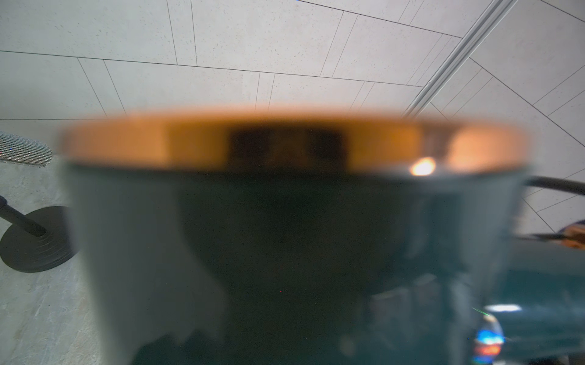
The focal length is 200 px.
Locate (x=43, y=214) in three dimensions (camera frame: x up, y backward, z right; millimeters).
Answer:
(-38, -363, -429)

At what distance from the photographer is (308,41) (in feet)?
1.496

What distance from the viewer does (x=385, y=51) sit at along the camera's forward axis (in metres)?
0.529

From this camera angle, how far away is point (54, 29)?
1.152 feet

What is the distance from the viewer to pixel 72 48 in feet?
1.229

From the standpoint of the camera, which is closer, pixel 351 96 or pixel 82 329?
pixel 82 329

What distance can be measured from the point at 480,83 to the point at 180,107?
32.70 inches

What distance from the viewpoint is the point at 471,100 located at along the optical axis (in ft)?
2.002

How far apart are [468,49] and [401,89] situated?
0.184 metres

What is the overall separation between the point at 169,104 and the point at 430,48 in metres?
0.695

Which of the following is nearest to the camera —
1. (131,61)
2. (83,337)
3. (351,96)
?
(83,337)

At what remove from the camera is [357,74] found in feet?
1.836

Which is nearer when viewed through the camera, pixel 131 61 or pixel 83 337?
pixel 83 337

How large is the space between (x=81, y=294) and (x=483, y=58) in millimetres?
1051

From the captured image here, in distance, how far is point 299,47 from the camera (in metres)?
0.463

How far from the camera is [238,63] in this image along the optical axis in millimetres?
458

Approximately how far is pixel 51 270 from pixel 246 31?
20.85 inches

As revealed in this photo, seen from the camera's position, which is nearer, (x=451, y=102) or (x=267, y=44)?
(x=267, y=44)

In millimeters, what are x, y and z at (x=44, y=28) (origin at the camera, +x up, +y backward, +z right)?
(261, -347, -407)

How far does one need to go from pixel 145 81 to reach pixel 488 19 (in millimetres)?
856

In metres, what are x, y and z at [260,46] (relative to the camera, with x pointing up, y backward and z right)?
(0.293, -0.441, -0.053)

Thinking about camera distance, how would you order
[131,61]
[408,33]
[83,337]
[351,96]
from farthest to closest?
[351,96]
[408,33]
[131,61]
[83,337]

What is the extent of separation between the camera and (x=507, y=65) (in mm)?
534
